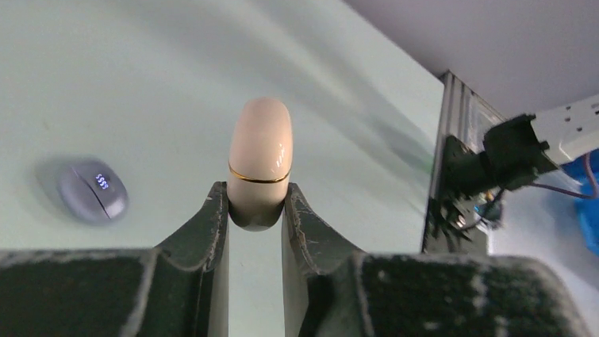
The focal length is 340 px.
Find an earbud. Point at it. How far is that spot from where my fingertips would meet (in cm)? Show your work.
Where the fingertips would meet: pixel (261, 190), depth ≈ 14.9 cm
Earbud: pixel (261, 148), depth ≈ 11.5 cm
Ahead = object depth - fingertip depth = 11.5 - 14.9 = -3.4 cm
Right of the fingertips ≈ 0.0 cm
Down from the fingertips ≈ -1.8 cm
Distance = sqrt(ahead^2 + right^2 + down^2) = sqrt((-3.4)^2 + 0.0^2 + (-1.8)^2) = 3.8 cm
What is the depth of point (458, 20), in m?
0.70
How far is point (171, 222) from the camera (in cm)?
33.7
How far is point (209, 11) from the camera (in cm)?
50.6
